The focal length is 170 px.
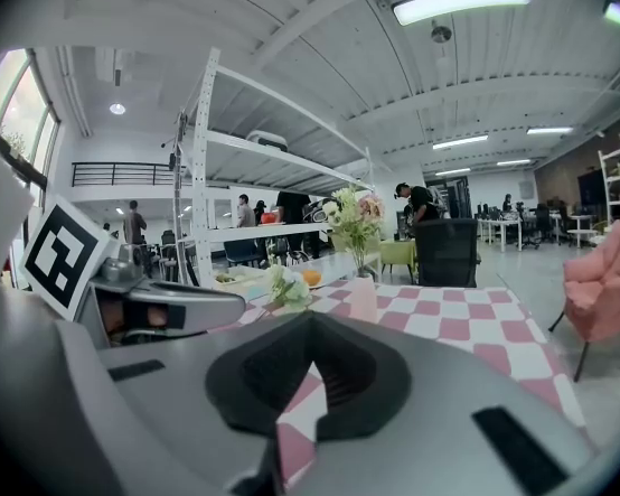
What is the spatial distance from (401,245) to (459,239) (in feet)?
4.478

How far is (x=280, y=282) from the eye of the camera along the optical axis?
482 millimetres

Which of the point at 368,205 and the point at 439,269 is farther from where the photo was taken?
the point at 439,269

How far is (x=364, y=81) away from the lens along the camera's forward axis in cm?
155.6

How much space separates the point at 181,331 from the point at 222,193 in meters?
7.060

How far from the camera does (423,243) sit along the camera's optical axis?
1.184 metres

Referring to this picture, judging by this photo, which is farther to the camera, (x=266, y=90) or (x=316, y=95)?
(x=316, y=95)

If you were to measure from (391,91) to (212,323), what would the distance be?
3.069m

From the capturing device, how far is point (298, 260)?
2.143 meters

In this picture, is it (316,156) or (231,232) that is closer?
(231,232)

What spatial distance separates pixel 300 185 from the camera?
1561 mm

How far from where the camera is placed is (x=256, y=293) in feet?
2.484

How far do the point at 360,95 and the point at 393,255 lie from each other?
8.158 feet

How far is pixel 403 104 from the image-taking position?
186.1 centimetres

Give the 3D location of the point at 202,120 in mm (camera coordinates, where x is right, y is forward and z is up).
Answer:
(-458, 520, 517)

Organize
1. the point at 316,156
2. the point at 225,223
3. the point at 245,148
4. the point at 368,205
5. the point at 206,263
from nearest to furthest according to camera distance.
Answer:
the point at 368,205 → the point at 206,263 → the point at 245,148 → the point at 316,156 → the point at 225,223

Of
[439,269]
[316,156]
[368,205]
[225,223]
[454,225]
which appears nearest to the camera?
[368,205]

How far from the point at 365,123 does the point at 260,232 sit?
113.24 inches

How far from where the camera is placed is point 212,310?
132 mm

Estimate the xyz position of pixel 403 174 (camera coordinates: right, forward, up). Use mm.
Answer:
(2919, 4519, 2272)

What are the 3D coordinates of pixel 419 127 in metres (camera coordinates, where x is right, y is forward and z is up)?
(2.243, 2.564, 2.450)

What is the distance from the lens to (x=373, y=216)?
31.5 centimetres

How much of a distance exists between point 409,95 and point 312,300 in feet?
10.222
